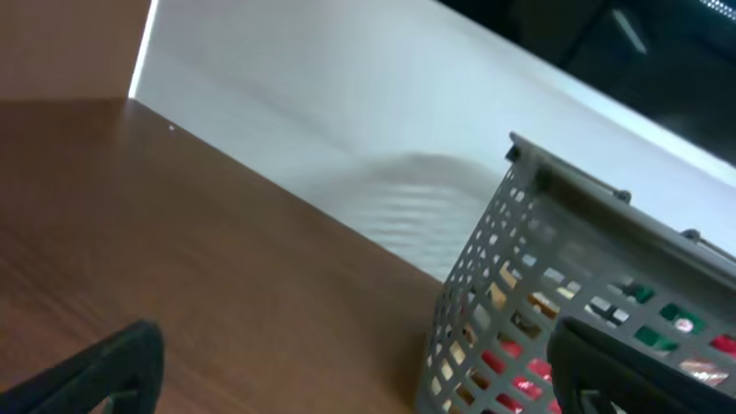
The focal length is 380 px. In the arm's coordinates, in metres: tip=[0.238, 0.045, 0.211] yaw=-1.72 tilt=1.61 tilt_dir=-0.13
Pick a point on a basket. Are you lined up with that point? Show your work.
Basket: at (568, 254)
Where the gripper would land if lowered straight down: below the picture
Gap right in the picture ≈ 0.155 m
Gap up in the picture ≈ 0.152 m
Picture right, in the arm's axes = (cos(yaw), sin(yaw)) = (cos(-1.72), sin(-1.72)) = (-0.149, -0.989)
Picture up, in the arm's axes = (-sin(yaw), cos(yaw)) = (0.989, -0.149)
Move = gap right × picture right + gap up × picture up = 0.155 × (-0.149, -0.989) + 0.152 × (0.989, -0.149) = (0.127, -0.176) m
Goal = tip + move = (0.238, 0.045) + (0.127, -0.176) = (0.365, -0.131) m
Length of the move = √(0.127² + (-0.176)²) = 0.217 m
Lined up (within 0.02 m)? 0.217 ≥ 0.02, so no
